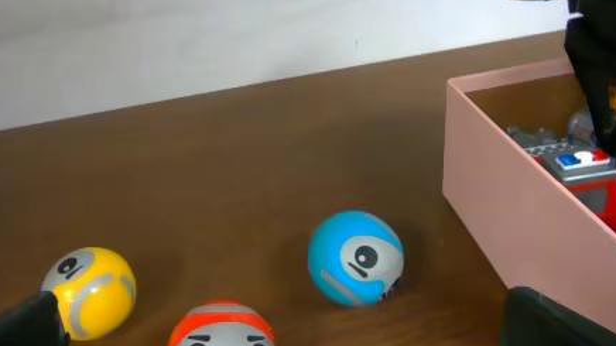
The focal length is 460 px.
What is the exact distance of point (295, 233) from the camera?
1.199ft

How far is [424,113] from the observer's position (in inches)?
19.29

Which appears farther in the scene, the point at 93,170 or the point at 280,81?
the point at 280,81

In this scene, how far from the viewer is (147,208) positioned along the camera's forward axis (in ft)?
1.362

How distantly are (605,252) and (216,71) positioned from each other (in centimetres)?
49.3

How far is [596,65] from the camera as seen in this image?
27.5 cm

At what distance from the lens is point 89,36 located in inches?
21.50

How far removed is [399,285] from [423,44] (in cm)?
39.7

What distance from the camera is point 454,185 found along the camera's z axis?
35.4 centimetres

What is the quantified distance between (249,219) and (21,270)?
191mm

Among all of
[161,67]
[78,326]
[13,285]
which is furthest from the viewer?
[161,67]

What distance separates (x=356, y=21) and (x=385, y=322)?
0.408m

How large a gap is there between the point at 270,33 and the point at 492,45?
0.965ft

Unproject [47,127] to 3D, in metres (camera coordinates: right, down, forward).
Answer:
(-0.342, -0.059, 0.581)

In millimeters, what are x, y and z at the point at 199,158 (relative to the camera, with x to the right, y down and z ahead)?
(-113, -15, 473)

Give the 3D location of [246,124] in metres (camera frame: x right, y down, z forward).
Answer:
(-0.070, -0.055, 0.519)

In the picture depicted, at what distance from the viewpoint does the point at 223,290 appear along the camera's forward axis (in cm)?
32.6

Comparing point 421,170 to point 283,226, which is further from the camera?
point 421,170

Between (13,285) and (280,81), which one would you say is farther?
(280,81)

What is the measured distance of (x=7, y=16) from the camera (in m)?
0.521

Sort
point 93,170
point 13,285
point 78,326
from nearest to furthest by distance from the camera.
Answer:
point 78,326, point 13,285, point 93,170

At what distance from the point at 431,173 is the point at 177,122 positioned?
1.010 ft

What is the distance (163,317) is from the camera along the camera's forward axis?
312mm
